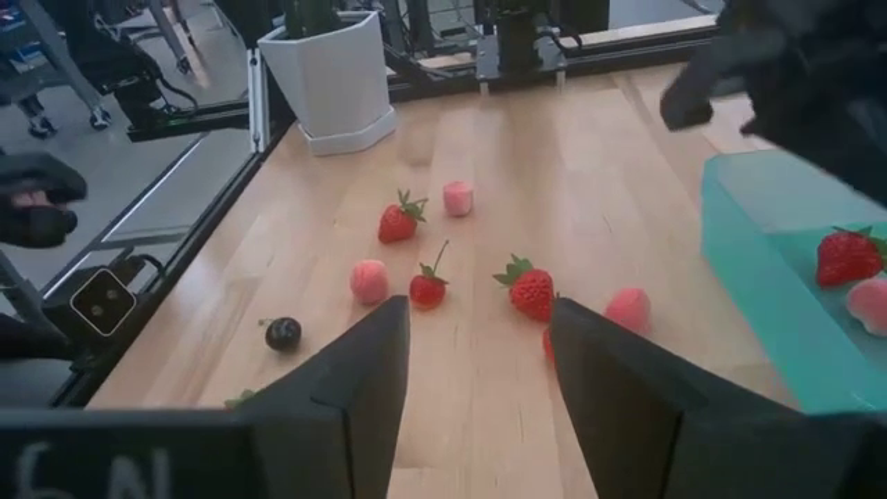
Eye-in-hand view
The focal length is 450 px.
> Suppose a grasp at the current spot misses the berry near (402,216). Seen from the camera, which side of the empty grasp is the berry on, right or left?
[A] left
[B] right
[A]
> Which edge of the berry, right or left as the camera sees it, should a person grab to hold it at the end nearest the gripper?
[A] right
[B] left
[A]
